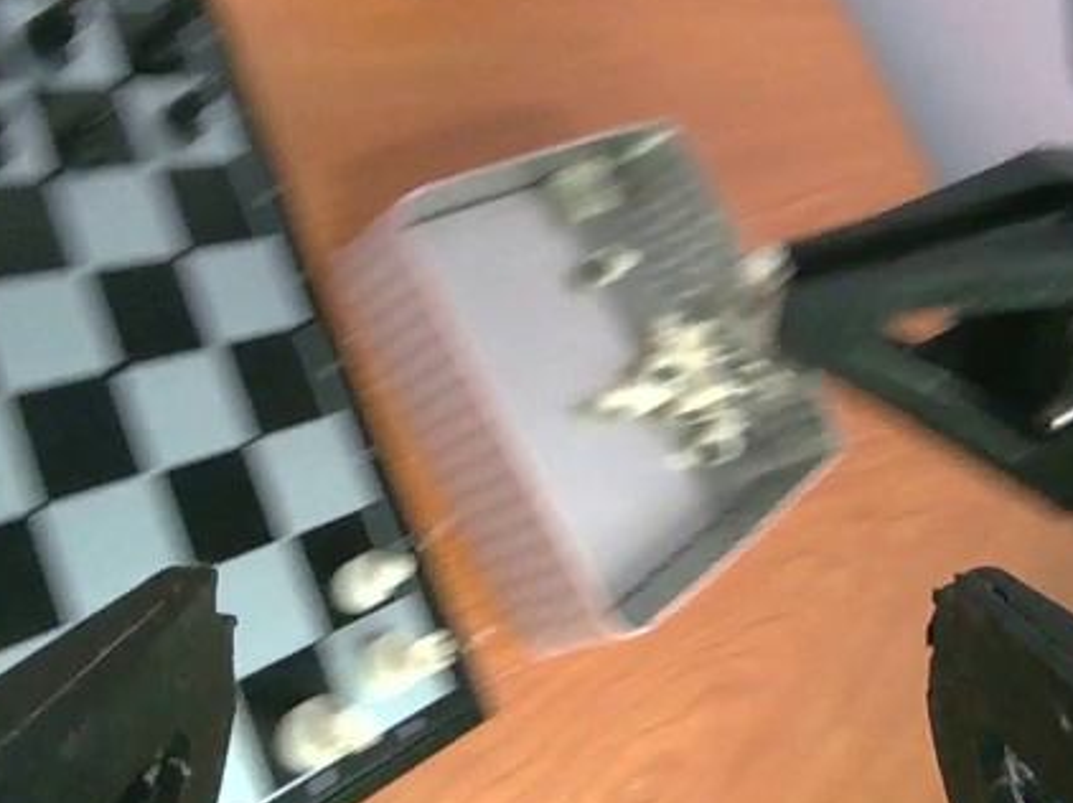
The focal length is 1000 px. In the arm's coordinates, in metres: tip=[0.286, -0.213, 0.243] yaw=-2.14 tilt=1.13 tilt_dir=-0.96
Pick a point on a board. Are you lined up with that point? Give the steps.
Board: at (54, 379)
Where the gripper would land if it went straight down: (29, 784)
Error right in the image: about -0.020 m, after correcting for the viewing angle (in raw pixels, the point is right of the landing spot)
Error up in the image: about 0.100 m
Image right, in the arm's axes = (cos(yaw), sin(yaw)) = (cos(-2.14), sin(-2.14)) = (-0.539, -0.842)
Image up, in the arm's axes = (-sin(yaw), cos(yaw)) = (0.842, -0.539)
Move = error right * image right + error up * image up = -0.020 * (-0.539, -0.842) + 0.100 * (0.842, -0.539) = (0.095, -0.037) m
New position = tip + move = (0.286, -0.213) + (0.095, -0.037) = (0.381, -0.250) m
Distance to move = sqrt(0.095^2 + (-0.037)^2) = 0.102 m
Lined up (within 0.02 m)? 0.102 >= 0.02, so no
